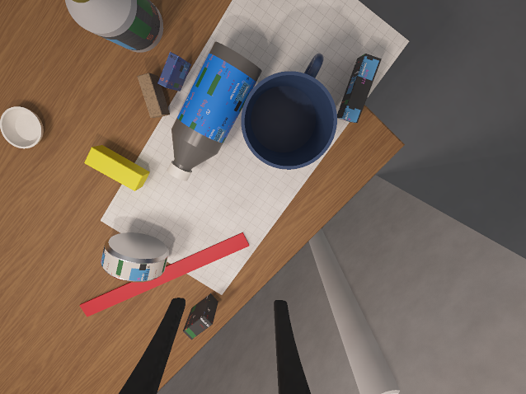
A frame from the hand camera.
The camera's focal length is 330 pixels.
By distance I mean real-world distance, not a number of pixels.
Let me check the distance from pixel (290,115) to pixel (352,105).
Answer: roughly 0.083 meters
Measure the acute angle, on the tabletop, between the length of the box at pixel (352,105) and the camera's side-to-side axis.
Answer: roughly 73°
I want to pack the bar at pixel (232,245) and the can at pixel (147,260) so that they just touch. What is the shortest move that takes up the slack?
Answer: roughly 0.016 meters
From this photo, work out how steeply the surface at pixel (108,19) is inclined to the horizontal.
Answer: roughly 57°
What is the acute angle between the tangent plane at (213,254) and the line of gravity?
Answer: roughly 90°
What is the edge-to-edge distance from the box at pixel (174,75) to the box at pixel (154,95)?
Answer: roughly 0.015 meters
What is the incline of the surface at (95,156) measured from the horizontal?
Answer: roughly 1°
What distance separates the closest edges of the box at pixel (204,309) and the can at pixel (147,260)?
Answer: roughly 0.081 meters
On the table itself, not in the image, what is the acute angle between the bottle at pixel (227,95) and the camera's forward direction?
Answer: roughly 28°
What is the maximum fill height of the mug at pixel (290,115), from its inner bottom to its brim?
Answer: roughly 0.114 meters
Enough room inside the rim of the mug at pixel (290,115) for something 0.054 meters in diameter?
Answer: yes
